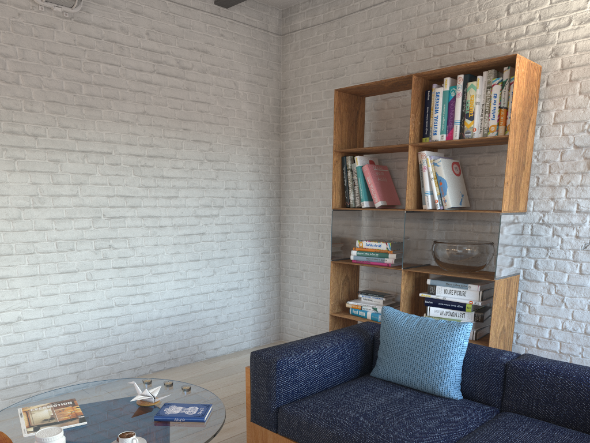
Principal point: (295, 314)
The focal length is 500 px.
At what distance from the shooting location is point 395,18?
3.68m

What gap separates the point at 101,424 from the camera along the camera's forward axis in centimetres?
223

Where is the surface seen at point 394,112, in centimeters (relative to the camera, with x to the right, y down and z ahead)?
(75, -153, 381)

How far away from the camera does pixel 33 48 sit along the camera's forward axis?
3146 millimetres

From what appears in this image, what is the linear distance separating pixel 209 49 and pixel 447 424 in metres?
3.42

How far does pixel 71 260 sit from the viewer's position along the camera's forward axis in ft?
11.5

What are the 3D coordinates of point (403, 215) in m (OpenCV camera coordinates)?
(0.84, -0.77, 3.88)

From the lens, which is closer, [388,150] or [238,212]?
[388,150]

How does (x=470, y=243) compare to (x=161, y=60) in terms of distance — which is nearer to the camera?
(x=470, y=243)

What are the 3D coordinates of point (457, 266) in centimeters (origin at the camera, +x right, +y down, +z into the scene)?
(105, -31, 325)

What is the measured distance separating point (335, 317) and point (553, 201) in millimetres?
1752

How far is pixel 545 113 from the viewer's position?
3.07 metres

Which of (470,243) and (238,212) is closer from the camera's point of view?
(470,243)

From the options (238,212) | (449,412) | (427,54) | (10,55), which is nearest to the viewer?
(449,412)

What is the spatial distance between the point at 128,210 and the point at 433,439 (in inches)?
109

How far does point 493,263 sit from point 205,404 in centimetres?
219

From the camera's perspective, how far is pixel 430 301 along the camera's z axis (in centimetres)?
340

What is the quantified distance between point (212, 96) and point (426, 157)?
1890 mm

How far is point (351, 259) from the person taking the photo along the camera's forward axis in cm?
404

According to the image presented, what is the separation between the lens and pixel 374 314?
377 centimetres

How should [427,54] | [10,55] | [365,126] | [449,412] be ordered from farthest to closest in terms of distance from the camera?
[365,126]
[427,54]
[10,55]
[449,412]

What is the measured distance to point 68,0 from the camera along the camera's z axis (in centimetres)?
311

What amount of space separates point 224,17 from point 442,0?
172 centimetres
